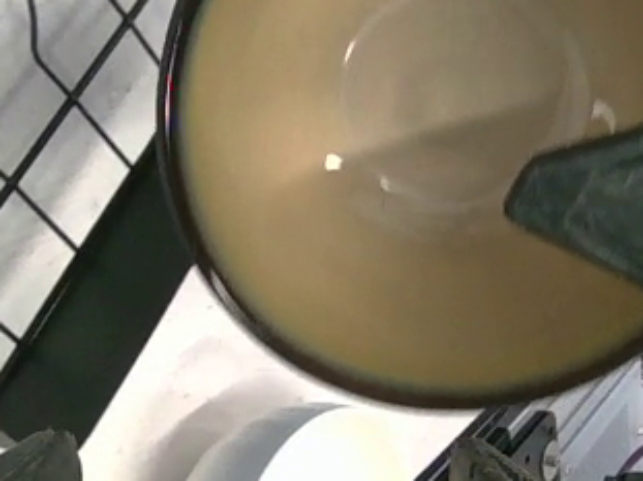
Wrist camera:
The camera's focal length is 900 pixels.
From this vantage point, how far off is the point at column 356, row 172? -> Approximately 203 mm.
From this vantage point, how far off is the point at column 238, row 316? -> Approximately 189 mm.
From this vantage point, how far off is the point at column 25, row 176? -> Approximately 300 mm.
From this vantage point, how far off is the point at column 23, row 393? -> Approximately 256 mm.
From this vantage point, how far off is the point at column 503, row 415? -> Approximately 597 mm.
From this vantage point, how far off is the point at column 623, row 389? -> Approximately 782 mm.
